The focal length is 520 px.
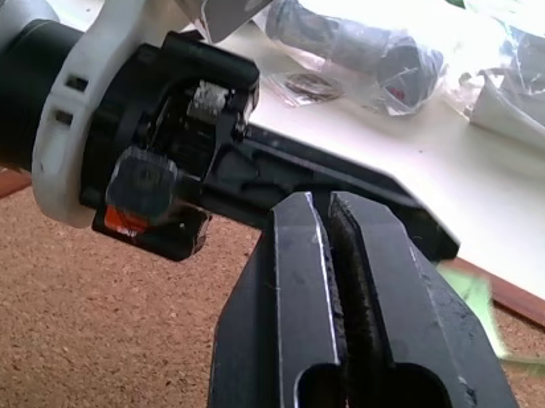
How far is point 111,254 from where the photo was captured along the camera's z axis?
23.7 cm

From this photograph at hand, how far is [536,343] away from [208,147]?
0.588 ft

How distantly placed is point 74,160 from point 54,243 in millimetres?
117

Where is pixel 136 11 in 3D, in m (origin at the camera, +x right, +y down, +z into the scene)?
(-0.037, -0.052, 0.136)

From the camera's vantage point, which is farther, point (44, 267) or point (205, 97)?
point (44, 267)

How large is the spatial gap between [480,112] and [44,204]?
378mm

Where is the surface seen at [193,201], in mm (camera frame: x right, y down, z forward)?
(-22, -1, 145)

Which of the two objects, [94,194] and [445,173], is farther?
[445,173]

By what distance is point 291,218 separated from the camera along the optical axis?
0.08 meters

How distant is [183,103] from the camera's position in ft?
0.47

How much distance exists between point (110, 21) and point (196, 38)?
1.17 inches

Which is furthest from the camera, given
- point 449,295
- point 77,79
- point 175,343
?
point 175,343

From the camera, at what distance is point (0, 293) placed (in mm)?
208

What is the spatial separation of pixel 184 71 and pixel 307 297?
0.306ft

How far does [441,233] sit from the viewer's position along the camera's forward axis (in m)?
0.15

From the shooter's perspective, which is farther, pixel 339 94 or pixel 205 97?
pixel 339 94

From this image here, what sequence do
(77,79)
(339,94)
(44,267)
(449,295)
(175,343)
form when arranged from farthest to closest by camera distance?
(339,94)
(44,267)
(175,343)
(77,79)
(449,295)

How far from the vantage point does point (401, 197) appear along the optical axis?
0.15m

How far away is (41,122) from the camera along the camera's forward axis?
131 mm

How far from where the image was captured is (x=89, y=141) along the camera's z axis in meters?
0.14

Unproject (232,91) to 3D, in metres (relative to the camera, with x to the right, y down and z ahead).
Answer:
(-0.011, -0.032, 0.145)

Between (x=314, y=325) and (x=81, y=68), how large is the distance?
0.10 m

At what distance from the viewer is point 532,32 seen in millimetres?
342
